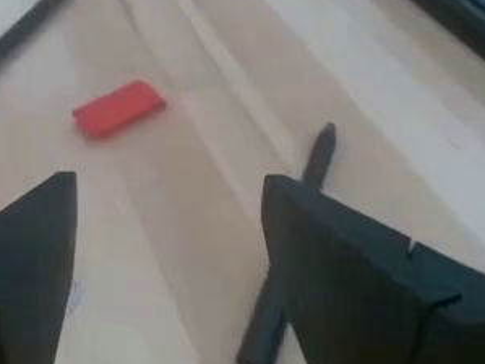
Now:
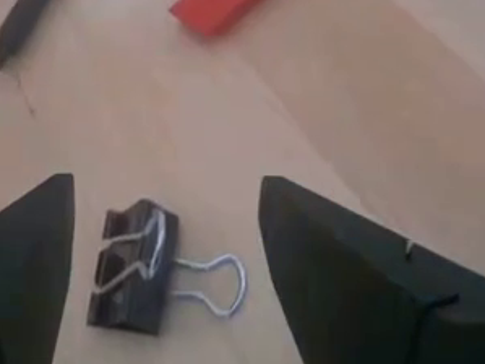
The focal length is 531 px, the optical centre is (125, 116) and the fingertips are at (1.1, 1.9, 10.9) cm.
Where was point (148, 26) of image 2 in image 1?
[53, 118]
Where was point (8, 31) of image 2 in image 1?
out of view
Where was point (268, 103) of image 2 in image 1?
[121, 192]
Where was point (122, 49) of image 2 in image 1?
[32, 128]
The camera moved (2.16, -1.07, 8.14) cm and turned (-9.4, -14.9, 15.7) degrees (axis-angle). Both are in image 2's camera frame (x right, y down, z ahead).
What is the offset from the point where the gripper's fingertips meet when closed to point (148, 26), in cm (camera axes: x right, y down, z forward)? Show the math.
Match in image 1: (53, 118)
Lens distortion: small
Without the rotation = (53, 118) rotated by (9.4, 14.9, -15.7) degrees = (182, 31)
Shift in x = 182 - 148 = 34 px
Pixels from centre = 182 - 125 = 57 px
Depth = (focal length * move right - pixels from centre * move ahead) / shift = (531 * 2.16 - 57 * 8.14) / 34 = (1146.96 - 463.98) / 34 = 682.98 / 34 = 20.1 cm
Right of the camera = (x - centre x) * depth / focal length = (148 - 125) * 20.1 / 531 = 0.9 cm
Down from the camera = (y - centre y) * depth / focal length = (26 - 116) * 20.1 / 531 = -3.4 cm
From the fingertips = (right, down, depth) - fingertips = (0.9, -3.4, 20.1) - (1.1, 1.9, 10.9) = (-0.2, -5.3, 9.2) cm
Between the fingers? no
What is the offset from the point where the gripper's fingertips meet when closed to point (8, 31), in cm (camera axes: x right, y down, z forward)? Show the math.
Match in image 1: out of view, so can't triangulate
Estimated depth ~ 21.1 cm
Right of the camera = (x - centre x) * depth / focal length = (8 - 125) * 21.1 / 531 = -4.6 cm
Down from the camera = (y - centre y) * depth / focal length = (31 - 116) * 21.1 / 531 = -3.4 cm
From the fingertips = (right, down, depth) - fingertips = (-4.6, -3.4, 21.1) - (1.1, 1.9, 10.9) = (-5.7, -5.3, 10.2) cm
Between the fingers? no
